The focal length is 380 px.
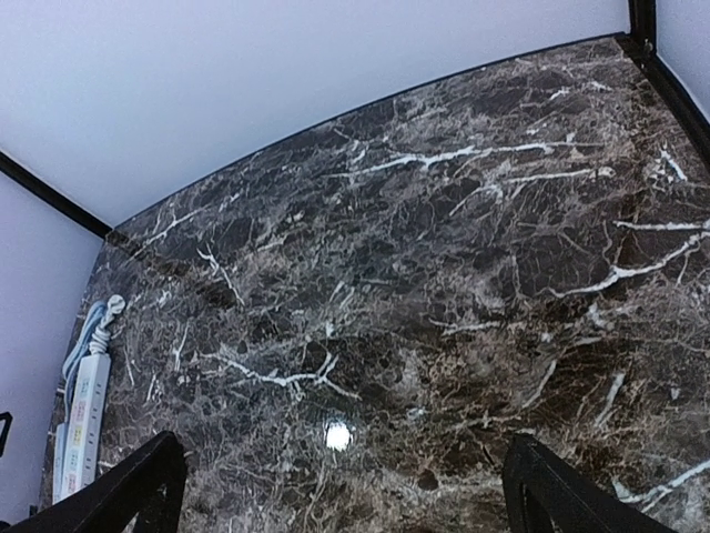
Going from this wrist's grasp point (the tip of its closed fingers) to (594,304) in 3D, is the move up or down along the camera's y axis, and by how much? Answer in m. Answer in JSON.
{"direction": "up", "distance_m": 0.023}

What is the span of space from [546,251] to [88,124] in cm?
75.9

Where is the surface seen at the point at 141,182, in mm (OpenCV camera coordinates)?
(-434, -181, 722)

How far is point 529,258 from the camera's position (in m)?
0.292

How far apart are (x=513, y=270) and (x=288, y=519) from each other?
292 mm

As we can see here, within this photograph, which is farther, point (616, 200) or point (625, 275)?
point (616, 200)

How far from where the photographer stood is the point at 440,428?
0.876ft

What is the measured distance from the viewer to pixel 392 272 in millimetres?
357

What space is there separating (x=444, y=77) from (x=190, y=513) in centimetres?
64.4

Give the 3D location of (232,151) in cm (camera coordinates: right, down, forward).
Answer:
(-20.1, -20.7, 64.0)

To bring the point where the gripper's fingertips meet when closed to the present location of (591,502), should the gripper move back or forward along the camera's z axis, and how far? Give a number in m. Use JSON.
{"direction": "back", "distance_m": 0.038}

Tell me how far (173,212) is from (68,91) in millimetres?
314

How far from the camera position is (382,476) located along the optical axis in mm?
270

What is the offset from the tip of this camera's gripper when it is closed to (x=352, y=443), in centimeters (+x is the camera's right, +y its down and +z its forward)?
(0.6, 9.5, 20.2)

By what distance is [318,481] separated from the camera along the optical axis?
0.292m

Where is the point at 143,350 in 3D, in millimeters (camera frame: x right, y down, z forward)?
(-306, 126, 515)

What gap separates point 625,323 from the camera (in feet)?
0.744

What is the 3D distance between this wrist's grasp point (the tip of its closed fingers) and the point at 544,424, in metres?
0.204

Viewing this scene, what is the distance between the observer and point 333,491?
282 millimetres

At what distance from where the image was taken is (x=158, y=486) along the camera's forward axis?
0.252 feet

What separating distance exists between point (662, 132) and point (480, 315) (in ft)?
0.869

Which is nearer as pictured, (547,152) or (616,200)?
(616,200)

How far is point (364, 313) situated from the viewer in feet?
1.153

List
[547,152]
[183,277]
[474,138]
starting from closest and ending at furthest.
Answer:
[547,152] → [474,138] → [183,277]

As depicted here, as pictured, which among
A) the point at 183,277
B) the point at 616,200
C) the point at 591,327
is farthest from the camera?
the point at 183,277

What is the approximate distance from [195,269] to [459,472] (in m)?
0.444
